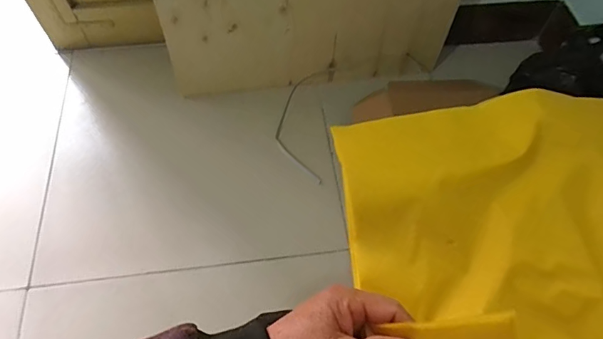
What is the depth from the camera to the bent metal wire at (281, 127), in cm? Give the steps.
Opposite edges: (327, 69), (317, 183)
Actual span across the line of sight ≈ 26.9 cm
Apparent span = √((327 - 317)² + (183 - 69)²) = 114 px
Focal length ≈ 440 px
Depth = focal length · actual span / apparent span = 440 · 26.9 / 114 = 103.8 cm
